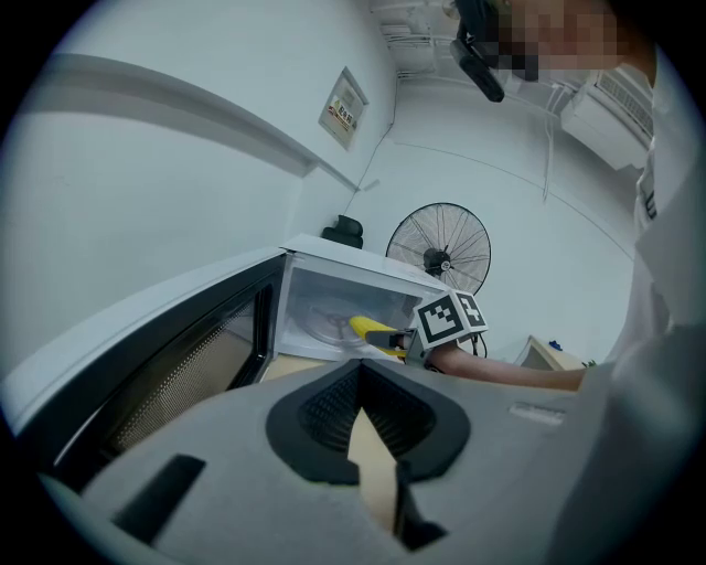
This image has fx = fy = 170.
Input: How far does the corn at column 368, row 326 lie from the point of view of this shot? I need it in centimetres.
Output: 33.9 centimeters
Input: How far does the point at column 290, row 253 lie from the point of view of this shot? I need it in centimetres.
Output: 26.9 centimeters
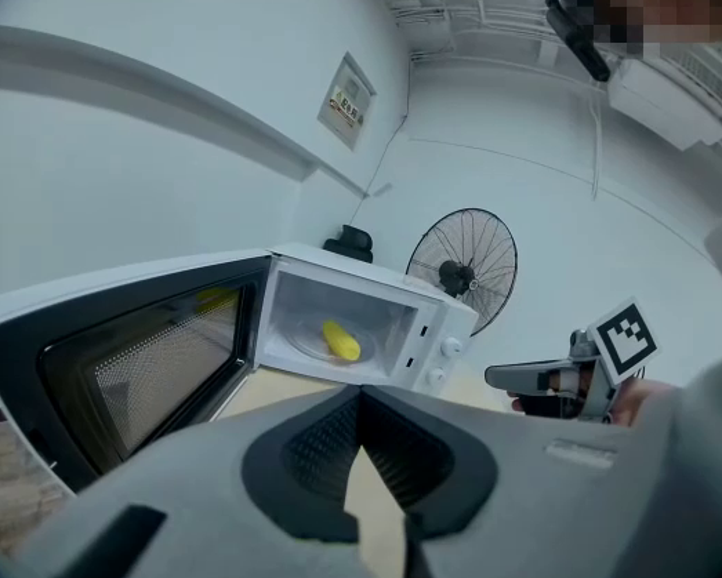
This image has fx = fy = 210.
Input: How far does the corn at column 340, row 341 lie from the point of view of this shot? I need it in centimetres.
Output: 44.5 centimeters
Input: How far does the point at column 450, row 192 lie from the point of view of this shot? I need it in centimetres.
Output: 152.5 centimeters
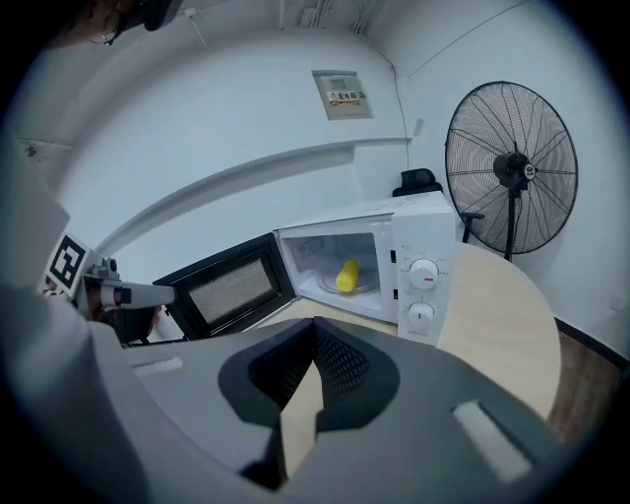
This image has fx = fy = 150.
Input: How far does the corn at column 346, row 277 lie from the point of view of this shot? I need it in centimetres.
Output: 36.2 centimeters
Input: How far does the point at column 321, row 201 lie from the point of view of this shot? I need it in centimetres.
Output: 127.2 centimeters
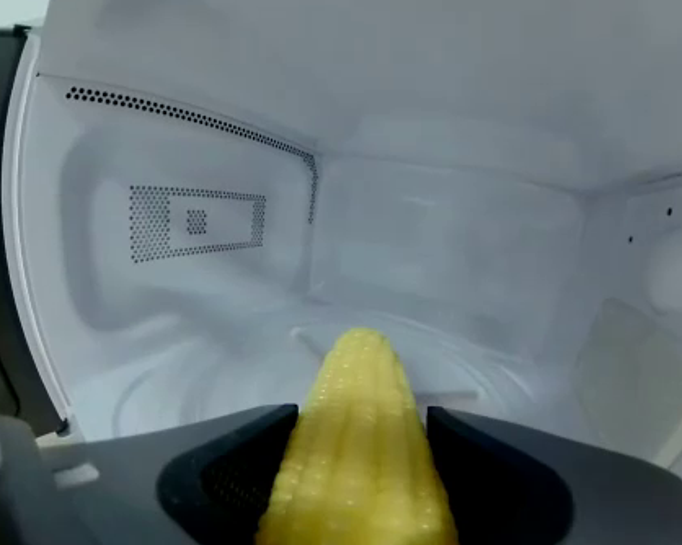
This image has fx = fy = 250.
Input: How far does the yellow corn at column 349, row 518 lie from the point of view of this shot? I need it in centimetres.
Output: 4.8 centimeters
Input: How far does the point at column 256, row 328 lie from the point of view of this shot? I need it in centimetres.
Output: 22.2 centimeters
